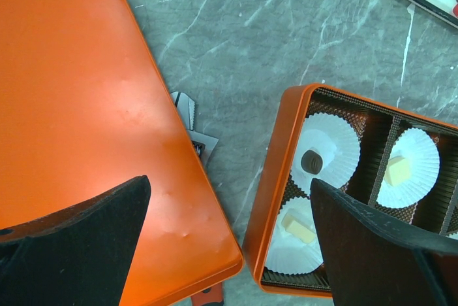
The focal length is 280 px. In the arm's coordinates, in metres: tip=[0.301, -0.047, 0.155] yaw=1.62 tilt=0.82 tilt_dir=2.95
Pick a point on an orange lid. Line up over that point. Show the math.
Orange lid: pixel (62, 123)
Spot straight below the gripper: (201, 155)
Offset right in the picture ≈ -0.124 m
Offset up in the picture ≈ 0.031 m
Picture right, in the arm's axes = (cos(yaw), sin(yaw)) = (cos(1.62), sin(1.62)) = (-0.049, 0.999)
Picture up, in the arm's axes = (-sin(yaw), cos(yaw)) = (-0.999, -0.049)
Move = offset right × picture right + offset up × picture up = -0.124 × (-0.049, 0.999) + 0.031 × (-0.999, -0.049) = (-0.025, -0.125) m
New position = tip + move = (0.301, -0.047) + (-0.025, -0.125) = (0.276, -0.172) m
Length of the move = √((-0.025)² + (-0.125)²) = 0.127 m
Lined up to begin with (within 0.02 m)? 0.127 ≥ 0.02, so no
